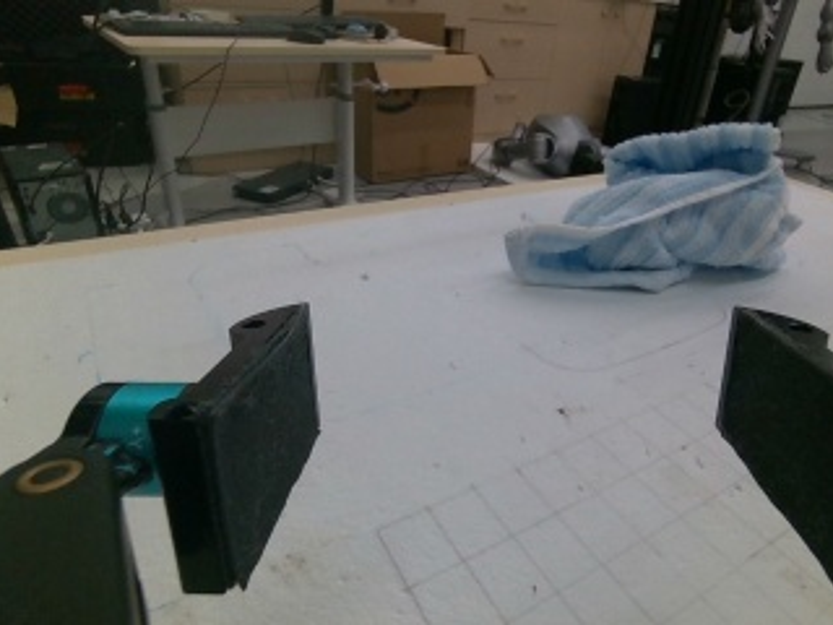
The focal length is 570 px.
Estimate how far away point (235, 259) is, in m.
0.354
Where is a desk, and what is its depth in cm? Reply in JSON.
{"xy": [264, 50], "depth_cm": 143.8}
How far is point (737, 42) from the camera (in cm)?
330.2
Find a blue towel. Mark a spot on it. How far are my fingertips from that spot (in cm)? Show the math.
Where the fingertips would meet: at (511, 349), depth ≈ 11.4 cm
Blue towel: at (667, 207), depth ≈ 33.9 cm
Forward = object depth − fingertip depth = 33.9 − 11.4 = 22.5 cm
Right of the fingertips ≈ 11.3 cm
Down from the fingertips ≈ -7.1 cm
Distance = √(forward² + right² + down²) = √(22.5² + 11.3² + (-7.1)²) = 26.2 cm
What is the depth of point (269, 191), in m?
2.142
